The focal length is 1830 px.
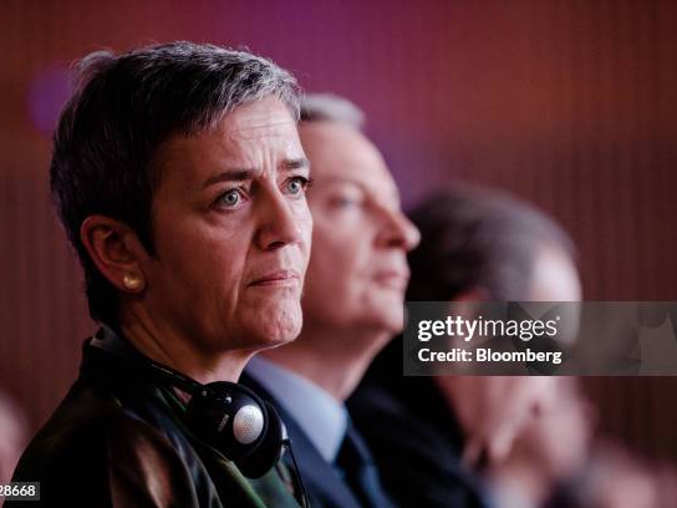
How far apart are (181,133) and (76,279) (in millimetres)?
1375

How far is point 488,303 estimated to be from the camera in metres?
4.24

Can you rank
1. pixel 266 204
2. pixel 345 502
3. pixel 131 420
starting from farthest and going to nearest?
pixel 345 502, pixel 266 204, pixel 131 420

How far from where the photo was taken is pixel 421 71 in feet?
14.0

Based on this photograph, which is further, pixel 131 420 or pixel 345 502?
pixel 345 502

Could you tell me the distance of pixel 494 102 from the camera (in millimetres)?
4270

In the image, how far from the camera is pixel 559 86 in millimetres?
4306

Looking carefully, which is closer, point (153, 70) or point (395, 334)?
point (153, 70)

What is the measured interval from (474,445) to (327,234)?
2.09 feet

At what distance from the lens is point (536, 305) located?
424 centimetres

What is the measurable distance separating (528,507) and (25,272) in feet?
4.20

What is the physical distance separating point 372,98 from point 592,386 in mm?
843

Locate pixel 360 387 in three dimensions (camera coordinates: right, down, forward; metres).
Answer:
(0.05, 0.30, 4.17)

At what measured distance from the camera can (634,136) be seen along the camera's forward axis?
14.2 feet

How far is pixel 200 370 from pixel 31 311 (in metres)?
1.28

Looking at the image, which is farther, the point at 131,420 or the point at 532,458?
the point at 532,458

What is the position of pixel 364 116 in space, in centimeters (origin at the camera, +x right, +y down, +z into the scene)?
(6, -31, 418)

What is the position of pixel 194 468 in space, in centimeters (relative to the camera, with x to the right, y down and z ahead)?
(-21, 31, 262)

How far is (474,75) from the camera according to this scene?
429cm

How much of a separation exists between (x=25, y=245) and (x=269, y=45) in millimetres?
721

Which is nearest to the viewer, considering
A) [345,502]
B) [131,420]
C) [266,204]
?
[131,420]

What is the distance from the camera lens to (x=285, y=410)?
3933 millimetres

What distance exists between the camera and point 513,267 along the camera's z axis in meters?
4.30
